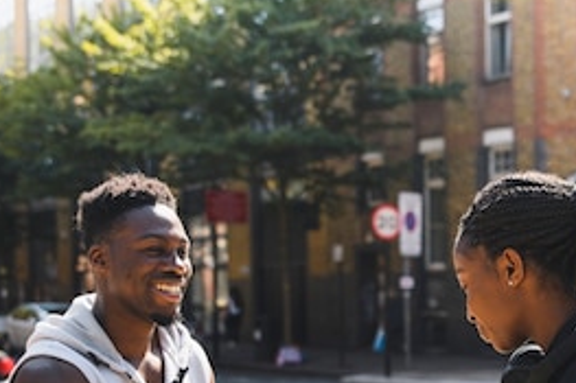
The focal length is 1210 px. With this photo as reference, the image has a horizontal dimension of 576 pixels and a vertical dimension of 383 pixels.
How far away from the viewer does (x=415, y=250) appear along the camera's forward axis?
20.6 metres

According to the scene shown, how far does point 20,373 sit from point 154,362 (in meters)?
0.37

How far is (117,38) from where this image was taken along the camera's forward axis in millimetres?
25918

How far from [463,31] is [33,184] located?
11796mm

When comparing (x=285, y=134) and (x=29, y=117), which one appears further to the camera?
(x=29, y=117)

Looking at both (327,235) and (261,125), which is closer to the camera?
(261,125)

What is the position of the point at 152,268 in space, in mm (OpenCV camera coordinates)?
(-296, 170, 2688)

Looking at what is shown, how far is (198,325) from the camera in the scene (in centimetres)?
3627

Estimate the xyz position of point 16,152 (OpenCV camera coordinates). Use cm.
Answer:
(-694, -99, 3203)

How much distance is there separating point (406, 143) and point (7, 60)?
27.6 m

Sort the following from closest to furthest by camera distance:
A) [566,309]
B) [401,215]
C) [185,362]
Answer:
[566,309] < [185,362] < [401,215]

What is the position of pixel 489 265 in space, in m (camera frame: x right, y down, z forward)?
(0.37, 0.14, 2.18)

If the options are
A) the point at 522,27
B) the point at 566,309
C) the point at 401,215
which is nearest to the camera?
the point at 566,309

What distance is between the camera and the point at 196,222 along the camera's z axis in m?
37.0

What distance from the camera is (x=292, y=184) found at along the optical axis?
94.3 ft

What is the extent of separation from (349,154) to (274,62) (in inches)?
105

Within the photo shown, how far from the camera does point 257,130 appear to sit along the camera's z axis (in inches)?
953

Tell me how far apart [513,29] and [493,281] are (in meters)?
24.1

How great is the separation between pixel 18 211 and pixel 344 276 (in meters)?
16.7

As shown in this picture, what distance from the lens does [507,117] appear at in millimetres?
25650

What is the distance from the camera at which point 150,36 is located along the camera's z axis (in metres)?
25.9

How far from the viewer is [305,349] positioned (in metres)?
30.2
